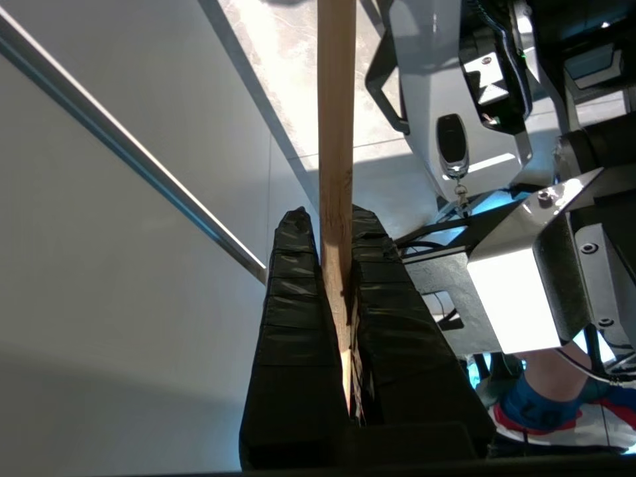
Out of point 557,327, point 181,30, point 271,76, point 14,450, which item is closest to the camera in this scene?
point 14,450

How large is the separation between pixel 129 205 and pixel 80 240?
7.9cm

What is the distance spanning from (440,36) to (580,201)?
315 mm

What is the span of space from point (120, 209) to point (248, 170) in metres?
0.388

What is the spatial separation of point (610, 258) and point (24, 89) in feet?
1.496

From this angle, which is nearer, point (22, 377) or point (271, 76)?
point (22, 377)

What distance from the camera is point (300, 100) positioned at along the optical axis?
100.9cm

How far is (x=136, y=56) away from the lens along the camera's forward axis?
0.463 meters

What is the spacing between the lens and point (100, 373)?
35.6 centimetres

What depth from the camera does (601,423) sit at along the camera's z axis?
1.284m

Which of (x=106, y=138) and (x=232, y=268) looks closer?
(x=106, y=138)

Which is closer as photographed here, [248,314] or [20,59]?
[20,59]

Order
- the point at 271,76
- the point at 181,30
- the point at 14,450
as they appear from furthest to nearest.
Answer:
1. the point at 271,76
2. the point at 181,30
3. the point at 14,450

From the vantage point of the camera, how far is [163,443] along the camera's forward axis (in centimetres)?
42.6

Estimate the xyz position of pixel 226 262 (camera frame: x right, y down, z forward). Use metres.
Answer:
(-0.137, 0.034, 0.630)

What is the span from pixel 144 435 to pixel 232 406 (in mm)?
192

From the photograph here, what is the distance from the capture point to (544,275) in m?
0.353

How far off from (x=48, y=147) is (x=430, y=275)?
0.337 m

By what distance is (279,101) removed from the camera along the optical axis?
3.296ft

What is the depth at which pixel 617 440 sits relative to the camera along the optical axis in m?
1.268

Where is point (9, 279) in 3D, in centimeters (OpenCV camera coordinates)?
(-21.6, 2.8, 28.6)

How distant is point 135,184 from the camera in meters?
0.438

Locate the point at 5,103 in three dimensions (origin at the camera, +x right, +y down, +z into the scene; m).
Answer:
(-0.228, -0.098, 0.299)
